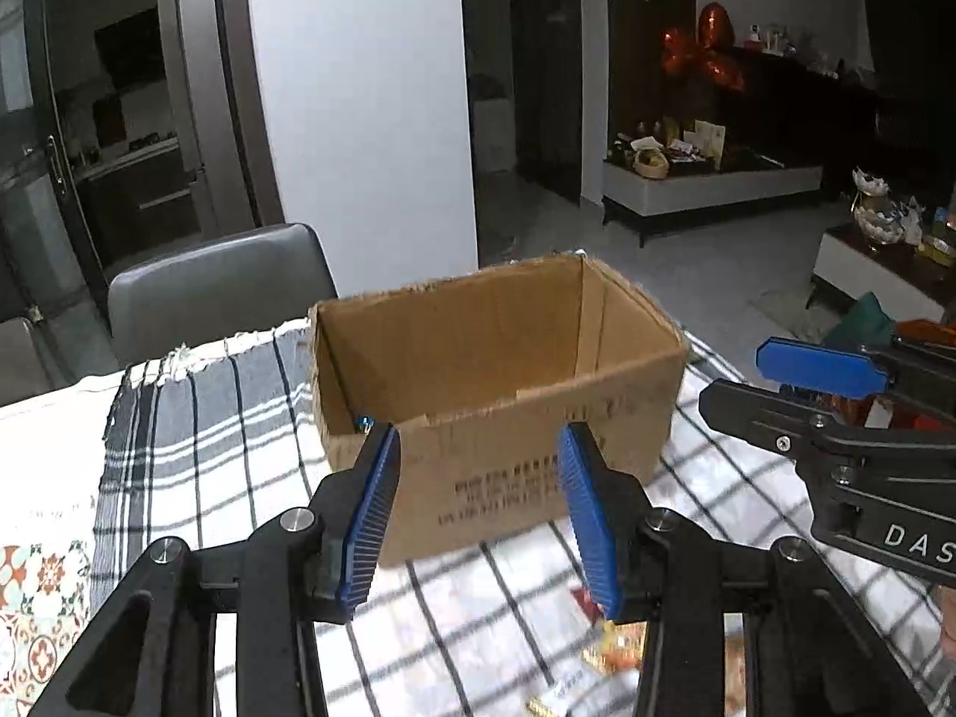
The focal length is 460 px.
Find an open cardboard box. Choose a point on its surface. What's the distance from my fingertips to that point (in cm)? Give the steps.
Where the fingertips would meet: pixel (478, 437), depth ≈ 13.1 cm
Open cardboard box: pixel (485, 363), depth ≈ 41.3 cm
Forward = object depth − fingertip depth = 41.3 − 13.1 = 28.2 cm
Right of the fingertips ≈ 0.6 cm
Down from the fingertips ≈ 0.6 cm
Total distance = √(forward² + right² + down²) = √(28.2² + 0.6² + 0.6²) = 28.2 cm
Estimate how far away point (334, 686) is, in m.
0.225
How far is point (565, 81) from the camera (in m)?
2.615
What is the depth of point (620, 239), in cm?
244.0
